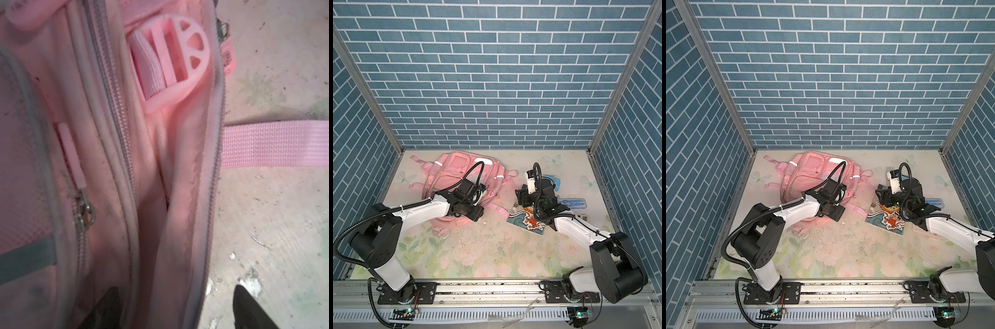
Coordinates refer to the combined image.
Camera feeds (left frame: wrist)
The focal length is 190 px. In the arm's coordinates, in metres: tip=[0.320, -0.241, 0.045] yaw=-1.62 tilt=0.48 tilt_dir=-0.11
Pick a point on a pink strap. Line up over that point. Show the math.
Pink strap: pixel (287, 149)
Where the gripper would land: (171, 264)
Gap right in the picture ≈ 0.078 m
Gap up in the picture ≈ 0.072 m
Picture right, in the arm's axes = (cos(yaw), sin(yaw)) = (cos(-1.62), sin(-1.62)) = (-0.049, -0.999)
Picture up, in the arm's axes = (-sin(yaw), cos(yaw)) = (0.999, -0.049)
Move = gap right * picture right + gap up * picture up = 0.078 * (-0.049, -0.999) + 0.072 * (0.999, -0.049) = (0.068, -0.081) m
Target = tip + move = (0.320, -0.241) + (0.068, -0.081) = (0.388, -0.322) m
Distance to move = sqrt(0.068^2 + (-0.081)^2) = 0.106 m
Already lined up (within 0.02 m)? 0.106 >= 0.02, so no
